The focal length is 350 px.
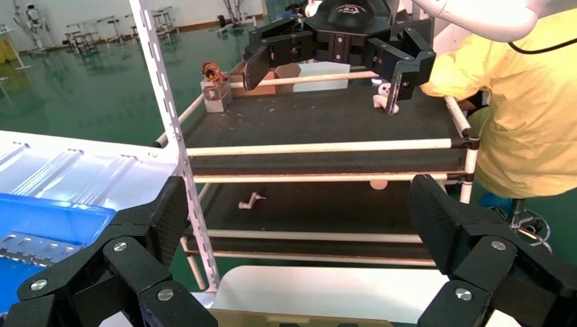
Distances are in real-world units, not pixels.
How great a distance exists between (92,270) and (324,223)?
4.541 ft

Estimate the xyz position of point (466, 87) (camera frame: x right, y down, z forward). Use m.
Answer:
(0.576, -0.247, 1.155)

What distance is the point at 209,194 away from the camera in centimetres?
165.8

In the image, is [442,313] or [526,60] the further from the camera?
[526,60]

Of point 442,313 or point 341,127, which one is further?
point 341,127

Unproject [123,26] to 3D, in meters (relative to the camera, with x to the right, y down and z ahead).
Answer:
(-2.881, -2.396, 6.005)

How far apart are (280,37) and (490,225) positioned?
23.0 centimetres

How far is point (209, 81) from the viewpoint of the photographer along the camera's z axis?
1.635m

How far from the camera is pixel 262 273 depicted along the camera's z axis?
0.795 metres

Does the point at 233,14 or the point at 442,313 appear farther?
the point at 233,14

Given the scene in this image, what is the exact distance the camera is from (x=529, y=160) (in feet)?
3.844

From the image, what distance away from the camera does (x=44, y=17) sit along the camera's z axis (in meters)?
5.895

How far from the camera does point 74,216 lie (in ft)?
1.468

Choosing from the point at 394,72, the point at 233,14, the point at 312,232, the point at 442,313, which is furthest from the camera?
the point at 233,14

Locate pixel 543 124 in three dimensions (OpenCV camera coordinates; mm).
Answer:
(775, -119, 1086)

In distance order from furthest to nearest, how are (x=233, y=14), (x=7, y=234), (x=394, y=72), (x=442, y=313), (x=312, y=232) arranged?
1. (x=233, y=14)
2. (x=312, y=232)
3. (x=7, y=234)
4. (x=394, y=72)
5. (x=442, y=313)

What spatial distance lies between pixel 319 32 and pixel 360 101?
1.276 metres

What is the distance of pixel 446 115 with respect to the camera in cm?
123.3

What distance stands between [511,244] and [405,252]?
4.217 ft

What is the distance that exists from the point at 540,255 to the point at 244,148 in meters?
1.129

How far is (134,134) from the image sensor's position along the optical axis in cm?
351.8

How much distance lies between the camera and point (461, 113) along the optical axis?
3.759 feet

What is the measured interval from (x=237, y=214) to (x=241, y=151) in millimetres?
428
